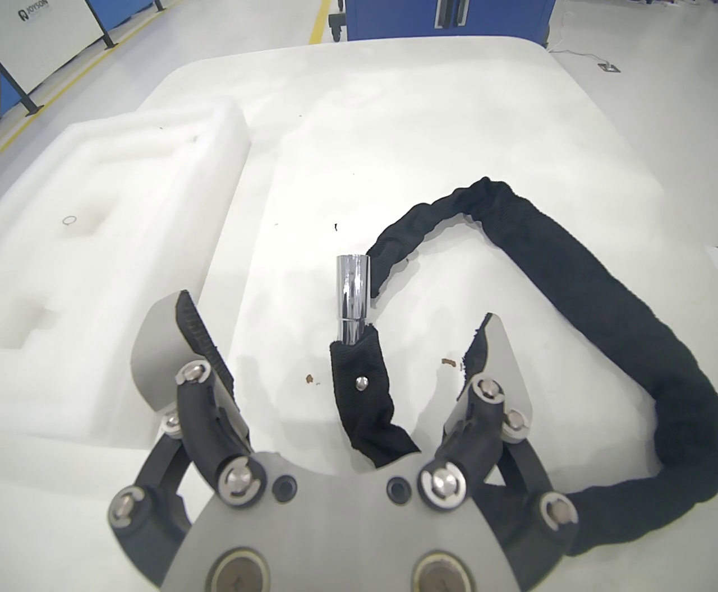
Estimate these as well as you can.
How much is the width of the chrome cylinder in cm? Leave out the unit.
1.7
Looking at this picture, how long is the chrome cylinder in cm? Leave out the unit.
4.7
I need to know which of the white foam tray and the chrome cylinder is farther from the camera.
white foam tray
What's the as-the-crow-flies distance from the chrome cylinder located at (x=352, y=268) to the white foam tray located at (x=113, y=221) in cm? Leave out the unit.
19.6
